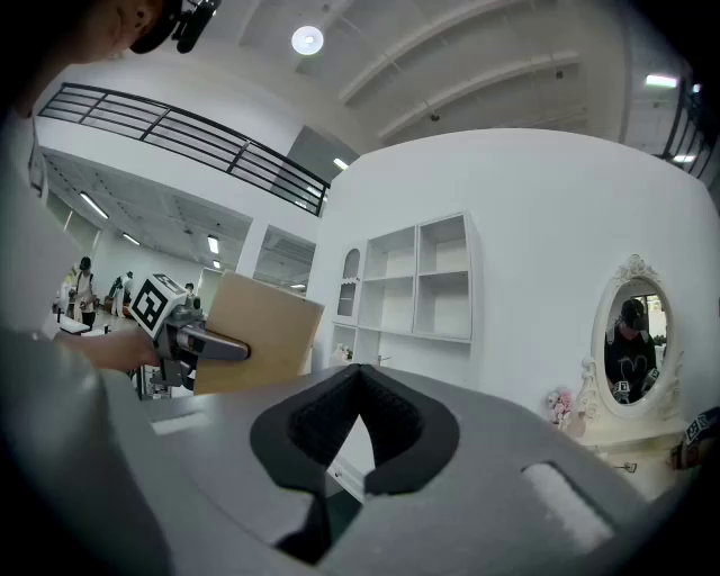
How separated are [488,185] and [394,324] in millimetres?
1192

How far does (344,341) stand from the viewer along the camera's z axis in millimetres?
1262

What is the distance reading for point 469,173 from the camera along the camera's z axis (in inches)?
39.83

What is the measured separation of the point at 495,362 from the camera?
70.7cm

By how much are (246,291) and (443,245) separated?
3.744 feet

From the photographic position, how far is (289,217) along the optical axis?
7.176 ft

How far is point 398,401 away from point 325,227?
2517mm

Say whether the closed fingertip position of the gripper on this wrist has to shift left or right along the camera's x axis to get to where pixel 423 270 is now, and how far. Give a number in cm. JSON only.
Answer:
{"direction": "right", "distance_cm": 36.1}

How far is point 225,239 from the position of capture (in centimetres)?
278.5

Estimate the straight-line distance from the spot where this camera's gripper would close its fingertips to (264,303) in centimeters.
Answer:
18.6

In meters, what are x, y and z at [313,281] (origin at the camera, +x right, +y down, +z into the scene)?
(-0.643, -0.037, 2.239)

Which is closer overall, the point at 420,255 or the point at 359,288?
the point at 420,255

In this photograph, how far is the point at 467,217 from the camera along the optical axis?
0.75 meters

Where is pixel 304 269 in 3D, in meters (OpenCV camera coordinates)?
(-1.374, -0.366, 3.989)

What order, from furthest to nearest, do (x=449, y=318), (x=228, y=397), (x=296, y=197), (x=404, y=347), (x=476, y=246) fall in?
(x=296, y=197)
(x=404, y=347)
(x=449, y=318)
(x=476, y=246)
(x=228, y=397)

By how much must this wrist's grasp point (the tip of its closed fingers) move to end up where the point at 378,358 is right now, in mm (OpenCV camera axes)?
(137, 496, 1095)

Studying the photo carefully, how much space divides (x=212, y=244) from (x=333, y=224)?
2.45 metres

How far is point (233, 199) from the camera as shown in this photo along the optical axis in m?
1.66

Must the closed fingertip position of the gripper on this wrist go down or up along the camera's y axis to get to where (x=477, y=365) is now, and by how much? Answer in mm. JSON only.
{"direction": "down", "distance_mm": 341}

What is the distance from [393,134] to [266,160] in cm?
308.9

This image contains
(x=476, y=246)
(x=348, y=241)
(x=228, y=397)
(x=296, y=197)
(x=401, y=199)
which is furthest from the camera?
(x=296, y=197)

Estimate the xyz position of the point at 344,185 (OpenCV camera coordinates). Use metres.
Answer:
(-0.245, -1.504, 2.350)

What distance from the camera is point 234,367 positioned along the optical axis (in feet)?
0.67

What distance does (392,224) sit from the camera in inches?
57.40

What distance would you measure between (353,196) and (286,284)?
3962mm

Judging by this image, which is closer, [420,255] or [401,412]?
[401,412]

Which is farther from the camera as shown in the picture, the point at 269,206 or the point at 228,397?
the point at 269,206
